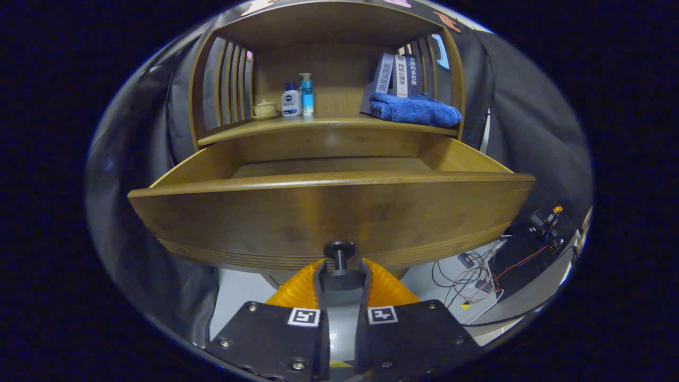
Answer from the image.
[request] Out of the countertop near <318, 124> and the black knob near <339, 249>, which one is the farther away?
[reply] countertop
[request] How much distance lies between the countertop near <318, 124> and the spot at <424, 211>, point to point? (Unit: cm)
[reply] 23.5
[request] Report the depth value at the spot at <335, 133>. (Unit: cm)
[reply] 36.4
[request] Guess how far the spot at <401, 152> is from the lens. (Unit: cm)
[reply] 39.9
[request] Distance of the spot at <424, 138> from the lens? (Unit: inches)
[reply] 14.4
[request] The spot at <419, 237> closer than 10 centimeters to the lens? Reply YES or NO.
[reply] NO
